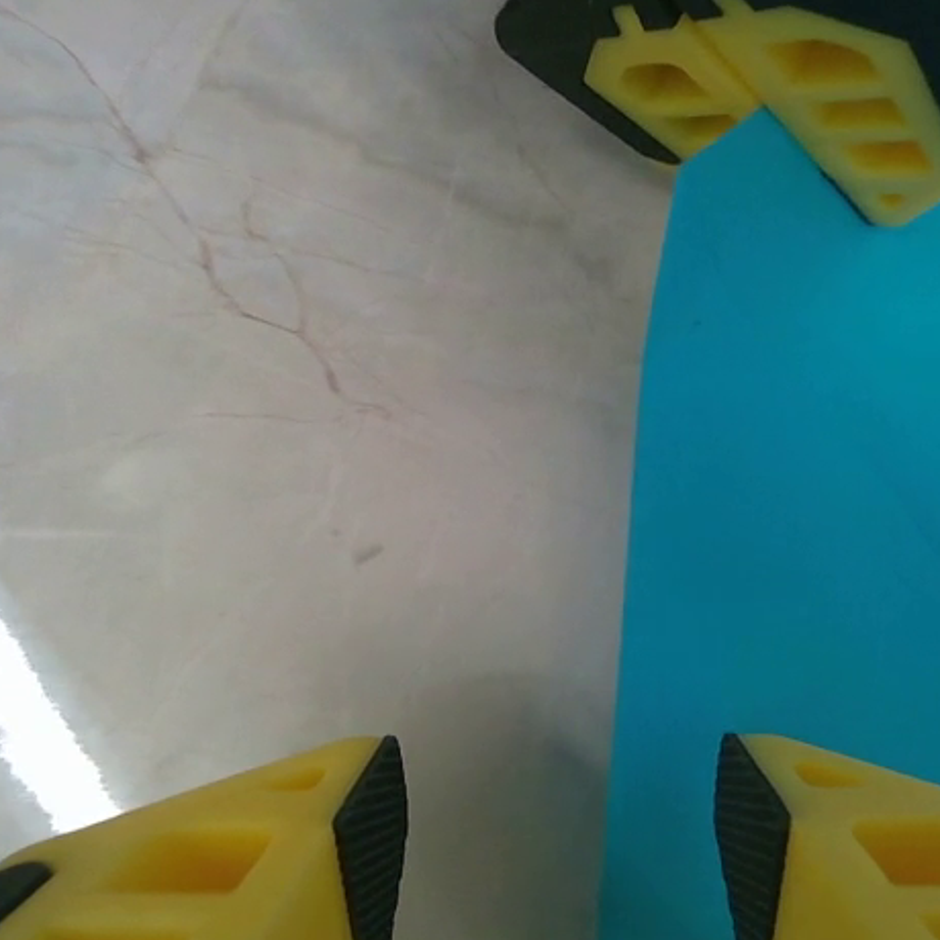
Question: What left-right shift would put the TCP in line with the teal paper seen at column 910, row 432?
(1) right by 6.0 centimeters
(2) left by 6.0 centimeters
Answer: 1

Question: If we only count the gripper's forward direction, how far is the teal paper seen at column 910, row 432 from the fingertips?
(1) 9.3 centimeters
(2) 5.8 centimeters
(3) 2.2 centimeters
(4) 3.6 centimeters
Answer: 2

